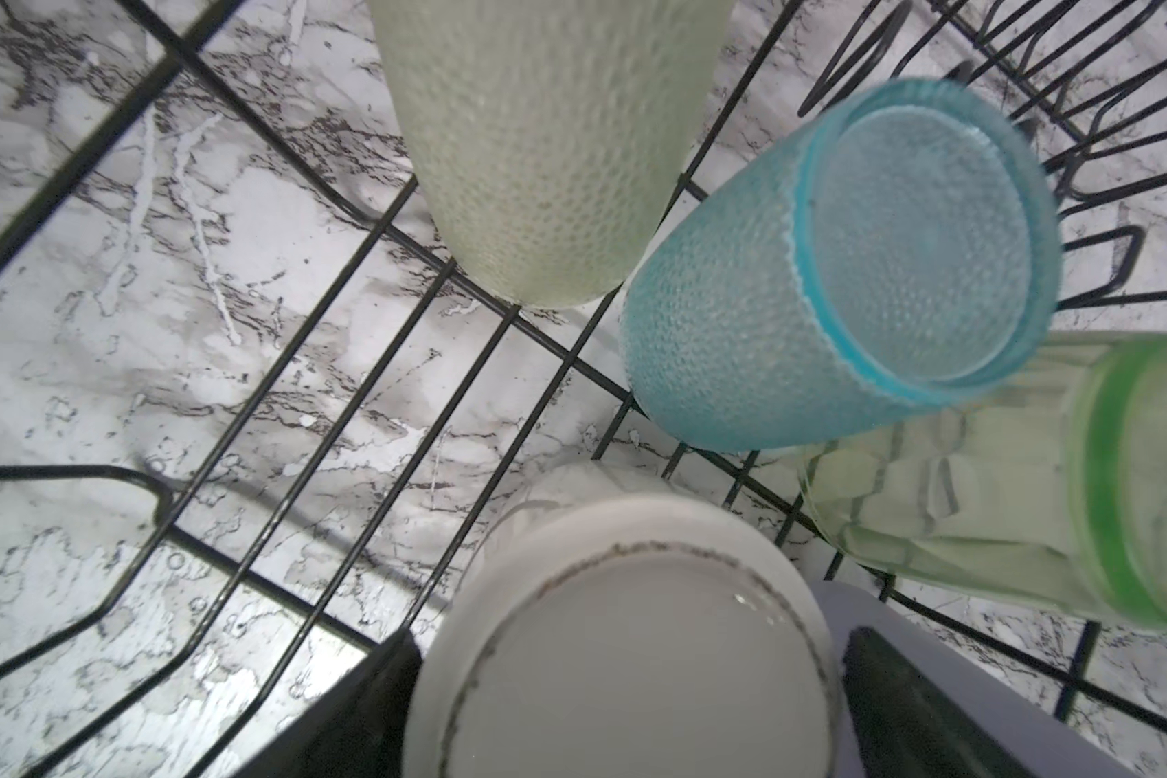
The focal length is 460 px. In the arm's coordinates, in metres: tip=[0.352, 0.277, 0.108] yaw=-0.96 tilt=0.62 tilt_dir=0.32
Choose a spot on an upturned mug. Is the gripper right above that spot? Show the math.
Upturned mug: pixel (619, 713)
Going straight down, the gripper lands at: (626, 659)
Offset right in the image ≈ -0.005 m
Offset up in the image ≈ -0.002 m
Image right, in the arm's axes = (cos(yaw), sin(yaw)) = (cos(-0.96), sin(-0.96)) = (0.574, -0.819)
Image up, in the arm's axes = (-sin(yaw), cos(yaw)) = (0.819, 0.574)
Move = offset right × image right + offset up × image up = -0.005 × (0.574, -0.819) + (-0.002) × (0.819, 0.574) = (-0.005, 0.003) m
Target = tip + move = (0.352, 0.277) + (-0.005, 0.003) = (0.347, 0.280) m
Length of the move = √((-0.005)² + 0.003²) = 0.006 m
Lined up (within 0.02 m)? 0.006 < 0.02, so yes
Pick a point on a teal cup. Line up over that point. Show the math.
Teal cup: pixel (813, 286)
Going straight down, the gripper lands at: (626, 659)
Offset right in the image ≈ 0.025 m
Offset up in the image ≈ 0.064 m
Image right, in the arm's axes = (cos(yaw), sin(yaw)) = (cos(-0.96), sin(-0.96)) = (0.574, -0.819)
Image up, in the arm's axes = (-sin(yaw), cos(yaw)) = (0.819, 0.574)
Move = offset right × image right + offset up × image up = 0.025 × (0.574, -0.819) + 0.064 × (0.819, 0.574) = (0.067, 0.016) m
Target = tip + move = (0.352, 0.277) + (0.067, 0.016) = (0.419, 0.293) m
Length of the move = √(0.067² + 0.016²) = 0.069 m
Lined up before moving (within 0.02 m)? 0.069 ≥ 0.02, so no
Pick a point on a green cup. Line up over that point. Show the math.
Green cup: pixel (1062, 485)
Going straight down, the gripper lands at: (626, 659)
Offset right in the image ≈ 0.088 m
Offset up in the image ≈ 0.033 m
Image right, in the arm's axes = (cos(yaw), sin(yaw)) = (cos(-0.96), sin(-0.96)) = (0.574, -0.819)
Image up, in the arm's axes = (-sin(yaw), cos(yaw)) = (0.819, 0.574)
Move = offset right × image right + offset up × image up = 0.088 × (0.574, -0.819) + 0.033 × (0.819, 0.574) = (0.078, -0.053) m
Target = tip + move = (0.352, 0.277) + (0.078, -0.053) = (0.430, 0.224) m
Length of the move = √(0.078² + (-0.053)²) = 0.094 m
Lined up before moving (within 0.02 m)? 0.094 ≥ 0.02, so no
